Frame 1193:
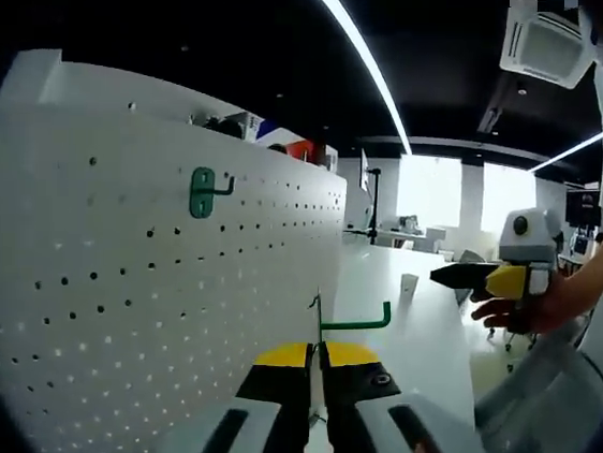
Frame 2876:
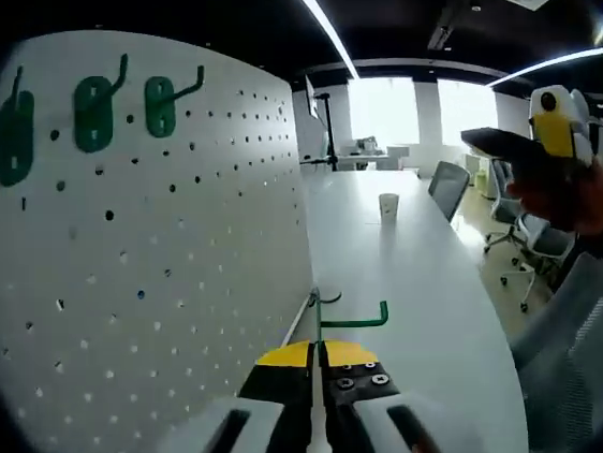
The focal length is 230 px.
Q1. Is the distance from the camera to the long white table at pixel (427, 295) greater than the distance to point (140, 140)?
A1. Yes

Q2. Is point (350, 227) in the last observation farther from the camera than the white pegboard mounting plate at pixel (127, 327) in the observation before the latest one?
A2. Yes

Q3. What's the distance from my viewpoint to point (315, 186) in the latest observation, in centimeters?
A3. 137.6

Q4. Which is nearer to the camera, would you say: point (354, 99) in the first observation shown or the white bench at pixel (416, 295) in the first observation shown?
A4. white bench at pixel (416, 295) in the first observation shown

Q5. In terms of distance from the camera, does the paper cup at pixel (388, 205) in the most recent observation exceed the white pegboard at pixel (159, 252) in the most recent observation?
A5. Yes

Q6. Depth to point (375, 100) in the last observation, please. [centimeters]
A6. 453.7

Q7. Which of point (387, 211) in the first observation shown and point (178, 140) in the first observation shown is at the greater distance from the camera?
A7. point (387, 211) in the first observation shown

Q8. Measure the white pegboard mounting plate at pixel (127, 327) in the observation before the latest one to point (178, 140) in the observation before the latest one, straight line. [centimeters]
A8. 15.5

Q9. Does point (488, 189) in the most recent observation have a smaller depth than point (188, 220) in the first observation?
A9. No

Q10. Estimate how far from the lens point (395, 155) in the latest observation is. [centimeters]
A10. 298.1

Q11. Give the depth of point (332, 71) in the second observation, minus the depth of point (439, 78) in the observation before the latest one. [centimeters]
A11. 219.2

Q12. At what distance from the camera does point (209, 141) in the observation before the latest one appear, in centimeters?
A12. 18.3

